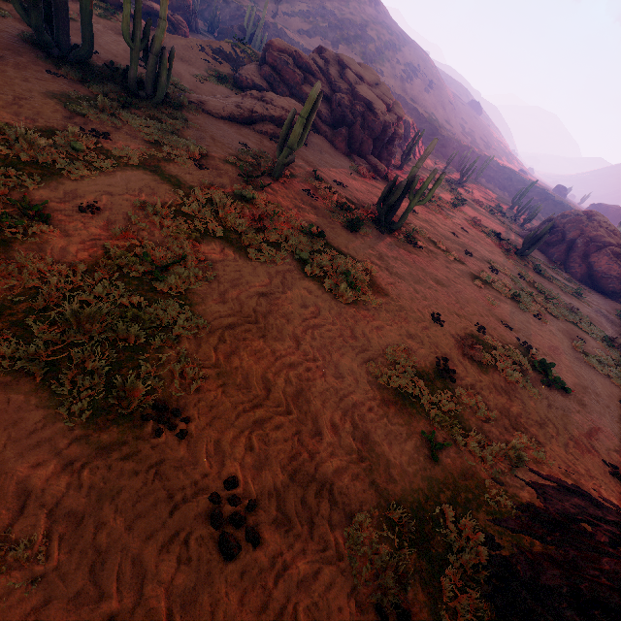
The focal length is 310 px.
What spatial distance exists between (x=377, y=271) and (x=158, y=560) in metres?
9.20

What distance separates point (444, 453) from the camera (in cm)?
591

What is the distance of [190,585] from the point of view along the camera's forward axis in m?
3.15

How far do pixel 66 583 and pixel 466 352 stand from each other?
9.18 m

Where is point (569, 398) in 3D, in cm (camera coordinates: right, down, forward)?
(830, 282, 997)

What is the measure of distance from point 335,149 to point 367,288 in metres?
15.7

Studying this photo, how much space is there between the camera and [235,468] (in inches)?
161

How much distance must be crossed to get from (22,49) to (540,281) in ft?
90.8

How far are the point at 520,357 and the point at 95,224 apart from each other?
12426mm

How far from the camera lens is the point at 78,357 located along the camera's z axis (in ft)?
13.6

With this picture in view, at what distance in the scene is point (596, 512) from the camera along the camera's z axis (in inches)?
213

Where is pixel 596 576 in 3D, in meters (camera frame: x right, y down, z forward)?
(3.86, 3.60, 4.20)

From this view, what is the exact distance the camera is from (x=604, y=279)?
86.3ft

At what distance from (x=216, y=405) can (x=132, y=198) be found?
5577 millimetres

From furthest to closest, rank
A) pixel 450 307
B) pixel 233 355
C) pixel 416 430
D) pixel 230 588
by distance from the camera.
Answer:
pixel 450 307, pixel 416 430, pixel 233 355, pixel 230 588

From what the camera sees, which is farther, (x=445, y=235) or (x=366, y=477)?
(x=445, y=235)

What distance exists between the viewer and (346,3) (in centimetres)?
6550

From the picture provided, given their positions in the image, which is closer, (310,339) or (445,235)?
(310,339)

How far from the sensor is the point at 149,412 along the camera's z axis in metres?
4.13

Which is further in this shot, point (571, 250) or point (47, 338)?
point (571, 250)

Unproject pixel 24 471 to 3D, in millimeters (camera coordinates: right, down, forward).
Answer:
(-2951, 1659, 3207)

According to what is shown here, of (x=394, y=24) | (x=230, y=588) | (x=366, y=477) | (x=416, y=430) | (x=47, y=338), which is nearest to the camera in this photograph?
(x=230, y=588)

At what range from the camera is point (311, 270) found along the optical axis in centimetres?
852
